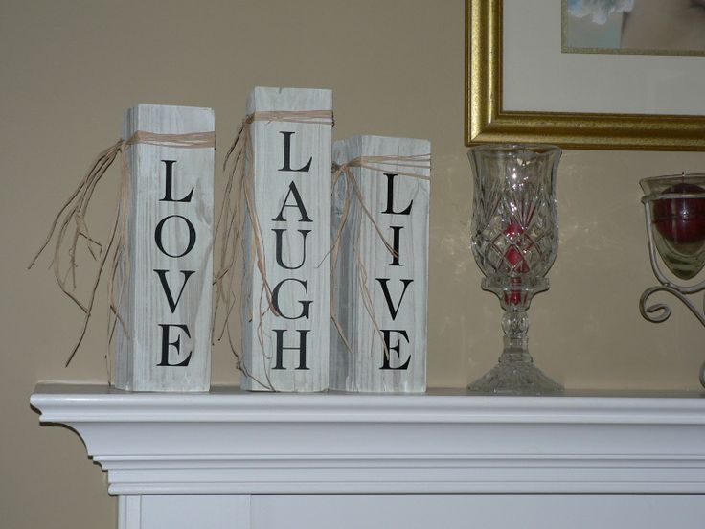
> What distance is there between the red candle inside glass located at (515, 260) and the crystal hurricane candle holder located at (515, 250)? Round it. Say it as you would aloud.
One centimetre.
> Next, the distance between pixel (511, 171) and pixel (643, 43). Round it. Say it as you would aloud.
Twenty-six centimetres.
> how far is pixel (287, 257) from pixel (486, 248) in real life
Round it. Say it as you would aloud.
Twenty-three centimetres.
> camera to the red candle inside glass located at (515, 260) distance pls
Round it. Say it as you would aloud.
One hundred forty-two centimetres.
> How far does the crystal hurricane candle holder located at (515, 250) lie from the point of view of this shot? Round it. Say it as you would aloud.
One hundred forty-two centimetres.
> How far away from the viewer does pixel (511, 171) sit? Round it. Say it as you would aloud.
One hundred forty-three centimetres.
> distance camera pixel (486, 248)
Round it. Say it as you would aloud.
One hundred forty-three centimetres.
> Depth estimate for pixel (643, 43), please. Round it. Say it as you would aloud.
One hundred fifty-five centimetres.
